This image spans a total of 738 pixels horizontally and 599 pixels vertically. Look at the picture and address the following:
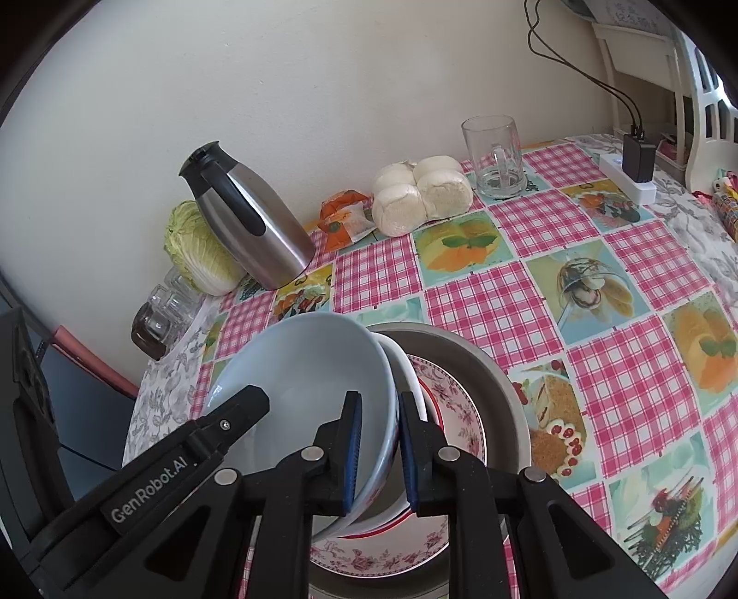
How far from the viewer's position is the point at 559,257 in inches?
10.41

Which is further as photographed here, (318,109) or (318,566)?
(318,109)

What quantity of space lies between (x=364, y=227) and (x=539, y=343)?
29.8 cm

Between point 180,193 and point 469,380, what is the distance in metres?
0.681

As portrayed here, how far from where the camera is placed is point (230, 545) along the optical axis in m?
0.045

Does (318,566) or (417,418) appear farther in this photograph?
(318,566)

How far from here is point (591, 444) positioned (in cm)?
16.0

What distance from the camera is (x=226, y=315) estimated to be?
1.643 ft

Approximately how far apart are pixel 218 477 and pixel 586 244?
1.229ft

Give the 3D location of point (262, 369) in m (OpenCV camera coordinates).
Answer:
(-0.065, 0.026, 0.154)

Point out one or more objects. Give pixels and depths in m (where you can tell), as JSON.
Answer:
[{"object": "blue bowl", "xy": [305, 369], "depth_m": 0.154}, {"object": "glass mug", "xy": [496, 157]}, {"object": "red band", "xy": [437, 408]}, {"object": "power strip", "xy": [643, 191]}]

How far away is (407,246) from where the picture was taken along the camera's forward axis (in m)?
0.373

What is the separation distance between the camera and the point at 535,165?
37.2 centimetres

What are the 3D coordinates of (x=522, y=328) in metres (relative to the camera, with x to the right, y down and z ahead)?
(0.142, 0.004, 0.245)

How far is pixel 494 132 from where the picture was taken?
0.277 m

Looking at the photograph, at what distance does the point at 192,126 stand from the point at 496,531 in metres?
0.678

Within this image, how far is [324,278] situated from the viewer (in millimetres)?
422

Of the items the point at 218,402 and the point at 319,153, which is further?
the point at 319,153
